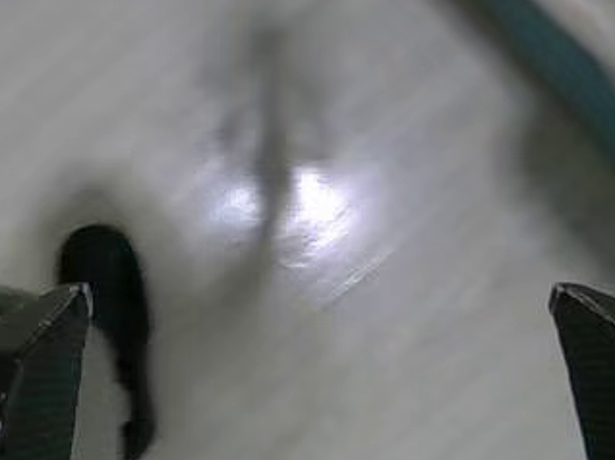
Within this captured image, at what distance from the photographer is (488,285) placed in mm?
643

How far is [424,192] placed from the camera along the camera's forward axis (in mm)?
629

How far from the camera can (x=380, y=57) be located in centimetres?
61.1

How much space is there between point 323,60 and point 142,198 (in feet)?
0.583

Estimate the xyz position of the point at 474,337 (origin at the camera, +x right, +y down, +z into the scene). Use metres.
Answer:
(0.134, 0.087, 0.644)

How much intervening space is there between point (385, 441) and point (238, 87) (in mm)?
309

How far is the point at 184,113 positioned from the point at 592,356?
20.55 inches

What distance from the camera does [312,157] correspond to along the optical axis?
615 millimetres

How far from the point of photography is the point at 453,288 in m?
0.639

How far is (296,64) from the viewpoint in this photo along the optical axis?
1.983 ft

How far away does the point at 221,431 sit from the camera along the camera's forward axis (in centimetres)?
63.2

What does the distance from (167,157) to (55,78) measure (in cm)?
10.5

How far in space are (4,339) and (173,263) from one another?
52.5 centimetres

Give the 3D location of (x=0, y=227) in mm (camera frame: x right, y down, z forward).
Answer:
(-238, -2, 591)

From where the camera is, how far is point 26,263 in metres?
0.596

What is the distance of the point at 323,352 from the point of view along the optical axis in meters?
0.633

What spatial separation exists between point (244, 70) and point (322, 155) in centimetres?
9.0

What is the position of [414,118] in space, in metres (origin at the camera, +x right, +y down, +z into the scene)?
(0.084, -0.088, 0.620)
